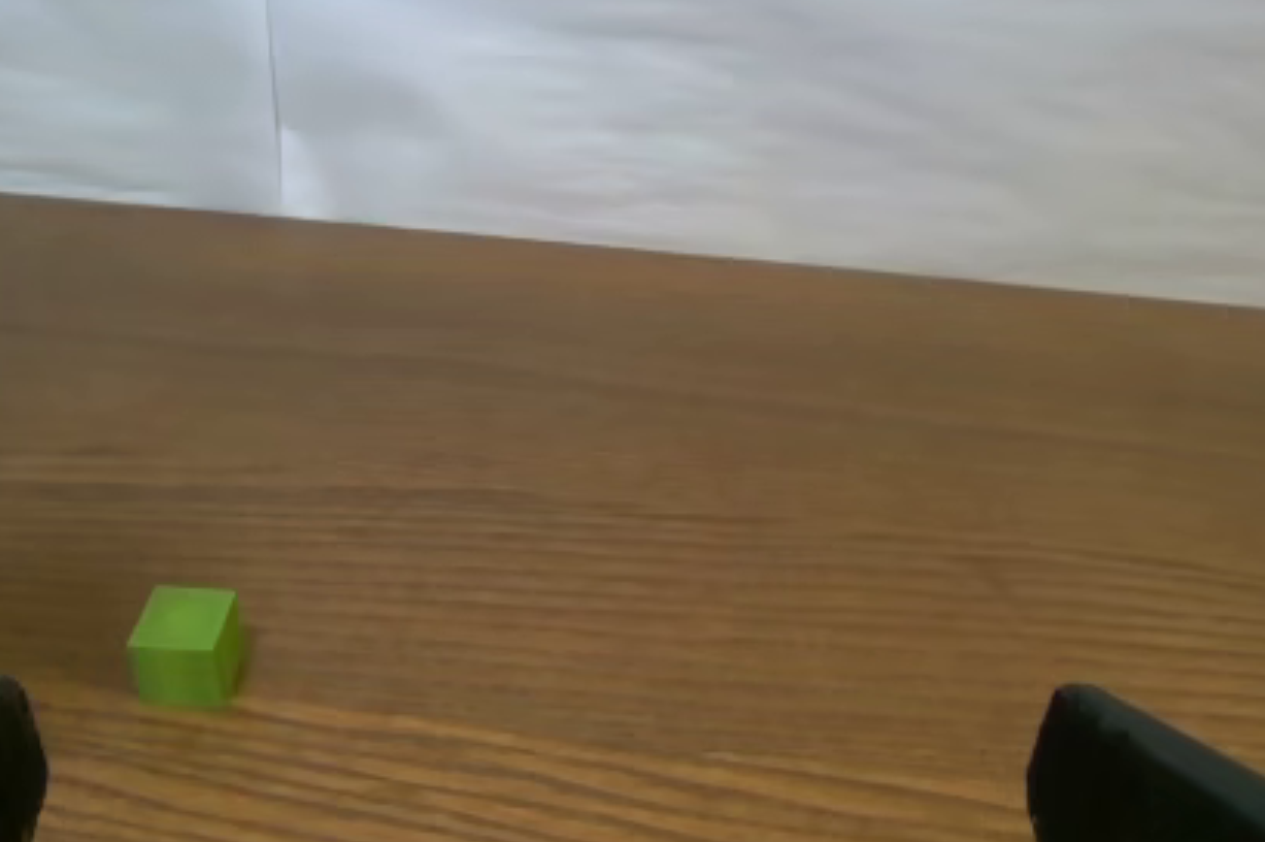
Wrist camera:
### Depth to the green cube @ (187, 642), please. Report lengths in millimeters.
approx. 308 millimeters

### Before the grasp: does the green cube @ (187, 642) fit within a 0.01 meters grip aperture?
no

